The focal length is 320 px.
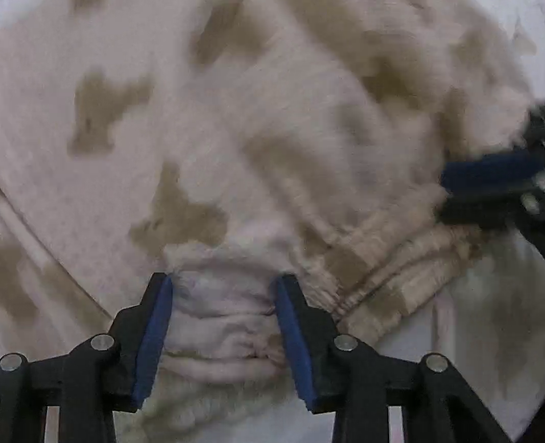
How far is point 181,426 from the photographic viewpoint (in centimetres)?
12.1

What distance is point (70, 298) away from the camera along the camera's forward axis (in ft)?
0.367

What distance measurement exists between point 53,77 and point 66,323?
11.7 cm

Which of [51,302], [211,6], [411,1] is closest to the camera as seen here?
[51,302]

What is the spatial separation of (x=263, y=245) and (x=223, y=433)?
94mm

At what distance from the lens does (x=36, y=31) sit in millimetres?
111

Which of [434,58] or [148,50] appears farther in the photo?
[434,58]

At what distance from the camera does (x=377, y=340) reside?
13.9 cm

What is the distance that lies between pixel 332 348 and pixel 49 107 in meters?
0.151

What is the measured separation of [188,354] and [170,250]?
44 mm

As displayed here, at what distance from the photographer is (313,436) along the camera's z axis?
0.135 metres

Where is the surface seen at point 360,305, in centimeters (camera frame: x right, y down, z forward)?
(4.1, 3.8, 13.6)

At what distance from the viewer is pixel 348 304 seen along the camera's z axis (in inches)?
5.27

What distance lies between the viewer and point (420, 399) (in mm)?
65

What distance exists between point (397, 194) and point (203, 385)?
0.125m

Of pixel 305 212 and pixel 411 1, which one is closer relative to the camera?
pixel 305 212

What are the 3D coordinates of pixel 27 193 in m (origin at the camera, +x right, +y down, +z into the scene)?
(-0.107, -0.011, 0.108)

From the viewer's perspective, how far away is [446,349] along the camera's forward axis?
15.2cm

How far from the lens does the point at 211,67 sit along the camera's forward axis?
0.130m

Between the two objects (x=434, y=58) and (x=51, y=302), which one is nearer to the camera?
(x=51, y=302)

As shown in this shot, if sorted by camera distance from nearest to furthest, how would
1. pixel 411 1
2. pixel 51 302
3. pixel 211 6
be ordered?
pixel 51 302, pixel 211 6, pixel 411 1

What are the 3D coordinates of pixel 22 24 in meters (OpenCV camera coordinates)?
(-0.137, -0.113, 0.109)

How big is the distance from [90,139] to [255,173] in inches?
2.91
